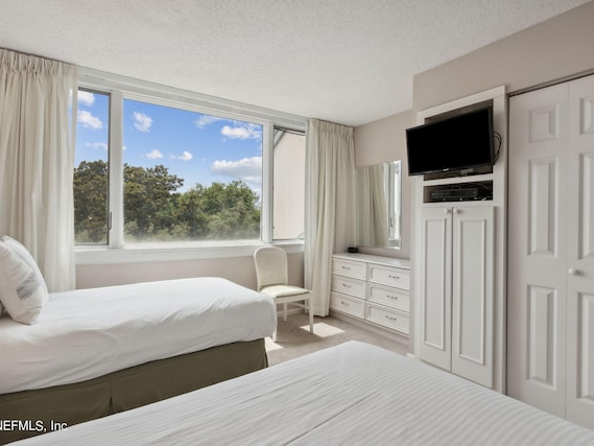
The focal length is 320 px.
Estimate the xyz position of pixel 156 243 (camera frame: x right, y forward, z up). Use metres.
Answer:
(-1.50, 3.33, -0.22)

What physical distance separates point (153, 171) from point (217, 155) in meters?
0.78

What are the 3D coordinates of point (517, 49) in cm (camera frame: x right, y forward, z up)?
(153, 227, 121)

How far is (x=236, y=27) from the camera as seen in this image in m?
2.18

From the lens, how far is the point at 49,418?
155cm

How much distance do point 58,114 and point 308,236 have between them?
2.91 metres

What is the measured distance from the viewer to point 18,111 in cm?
244

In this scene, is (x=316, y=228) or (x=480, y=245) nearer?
(x=480, y=245)

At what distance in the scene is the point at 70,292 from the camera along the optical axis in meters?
2.37

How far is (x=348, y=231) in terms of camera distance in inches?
180

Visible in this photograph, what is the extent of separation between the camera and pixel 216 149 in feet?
12.4

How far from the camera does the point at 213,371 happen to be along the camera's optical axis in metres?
2.08

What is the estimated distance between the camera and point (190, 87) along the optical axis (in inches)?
126

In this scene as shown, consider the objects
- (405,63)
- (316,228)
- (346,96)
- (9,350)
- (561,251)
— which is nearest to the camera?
(9,350)

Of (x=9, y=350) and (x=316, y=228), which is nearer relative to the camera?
(x=9, y=350)

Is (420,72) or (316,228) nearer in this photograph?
(420,72)

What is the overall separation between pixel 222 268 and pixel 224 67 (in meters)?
2.13

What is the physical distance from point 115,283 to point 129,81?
6.34ft

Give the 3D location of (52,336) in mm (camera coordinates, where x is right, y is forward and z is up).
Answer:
(-1249, 1578, -581)

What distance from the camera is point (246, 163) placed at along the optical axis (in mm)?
4026

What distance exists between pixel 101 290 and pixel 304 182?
109 inches

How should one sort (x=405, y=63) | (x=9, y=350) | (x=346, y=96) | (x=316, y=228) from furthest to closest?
1. (x=316, y=228)
2. (x=346, y=96)
3. (x=405, y=63)
4. (x=9, y=350)

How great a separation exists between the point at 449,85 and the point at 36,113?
338cm
